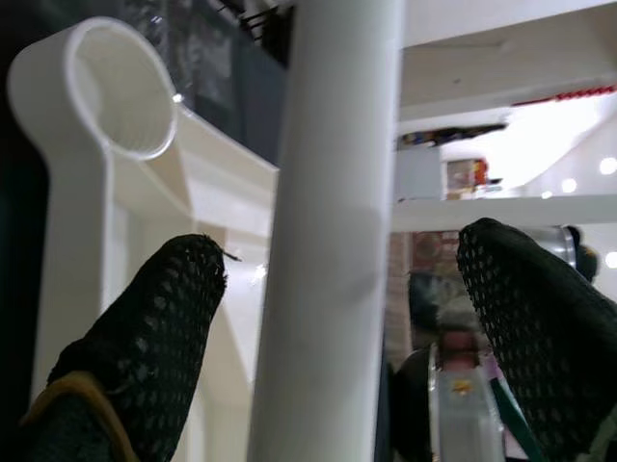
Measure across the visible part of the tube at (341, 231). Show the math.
Real span ~ 2.6 cm
Opposite edges: (273, 226), (389, 236)
Apparent span = sqrt((389 - 273)**2 + (236 - 226)**2) = 116 px
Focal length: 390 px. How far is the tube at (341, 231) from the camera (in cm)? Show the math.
Distance from the camera = focal length * real span / apparent span = 390 * 2.6 / 116 = 8.7 cm
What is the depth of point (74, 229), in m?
0.15
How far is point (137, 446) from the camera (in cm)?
6.0
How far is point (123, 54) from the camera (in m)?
0.17
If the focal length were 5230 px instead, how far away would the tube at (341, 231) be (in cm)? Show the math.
Distance from the camera = focal length * real span / apparent span = 5230 * 2.6 / 116 = 117.2 cm
